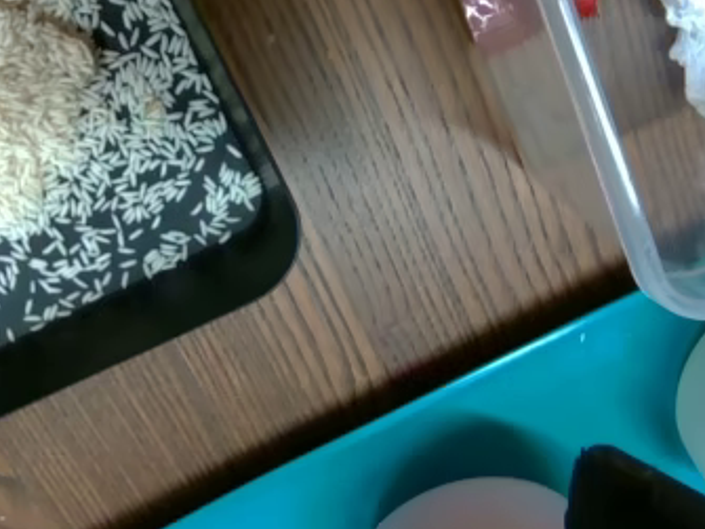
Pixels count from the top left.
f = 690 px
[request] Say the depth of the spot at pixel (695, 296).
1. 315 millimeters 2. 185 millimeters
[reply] 2.
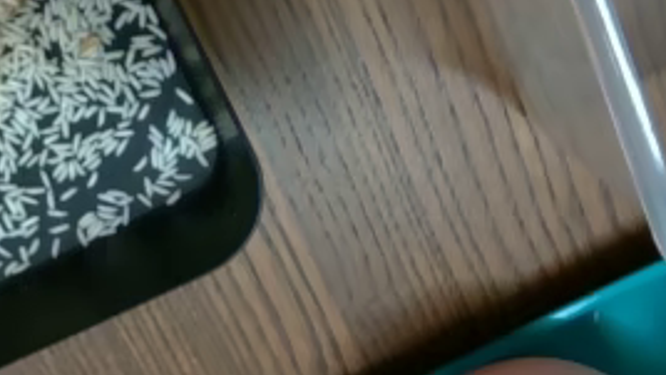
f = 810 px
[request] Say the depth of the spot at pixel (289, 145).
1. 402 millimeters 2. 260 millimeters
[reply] 2.
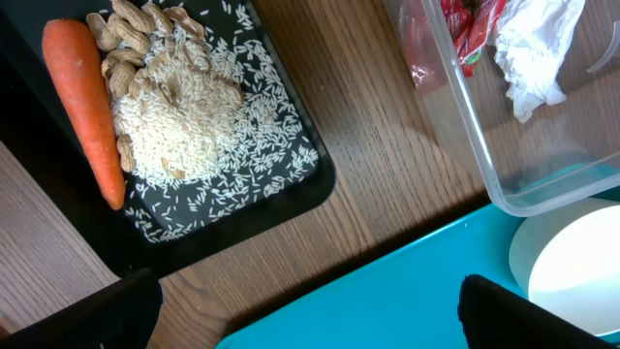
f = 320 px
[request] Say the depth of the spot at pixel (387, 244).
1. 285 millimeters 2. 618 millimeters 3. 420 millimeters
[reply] 1.
